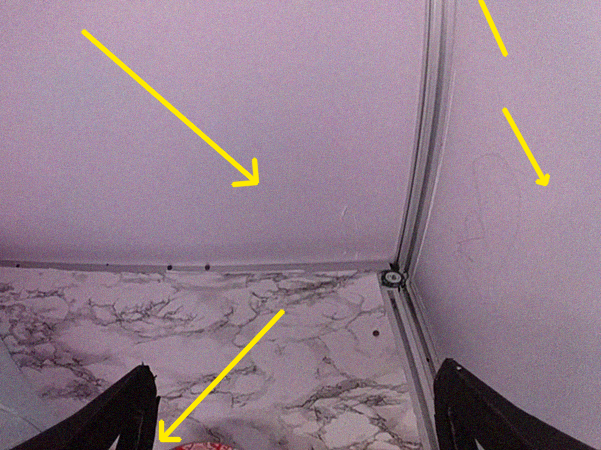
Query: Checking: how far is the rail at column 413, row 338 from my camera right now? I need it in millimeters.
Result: 402
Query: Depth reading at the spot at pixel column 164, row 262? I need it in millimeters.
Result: 547
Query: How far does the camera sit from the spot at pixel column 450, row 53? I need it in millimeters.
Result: 337
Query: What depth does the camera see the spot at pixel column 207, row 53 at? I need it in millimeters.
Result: 365
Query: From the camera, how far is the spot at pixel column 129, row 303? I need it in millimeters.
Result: 448
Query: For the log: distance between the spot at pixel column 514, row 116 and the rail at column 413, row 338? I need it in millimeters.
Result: 305
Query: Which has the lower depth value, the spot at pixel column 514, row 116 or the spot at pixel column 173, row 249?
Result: spot at pixel column 514, row 116
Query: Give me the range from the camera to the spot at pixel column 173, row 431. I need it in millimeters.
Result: 284
